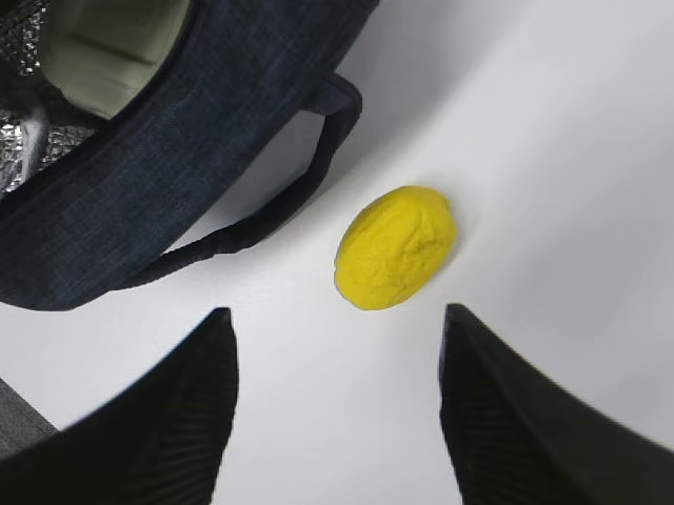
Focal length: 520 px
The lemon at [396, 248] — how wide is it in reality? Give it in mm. 47
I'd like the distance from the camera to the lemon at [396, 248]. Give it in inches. 9.2
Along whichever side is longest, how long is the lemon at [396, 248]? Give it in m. 0.070
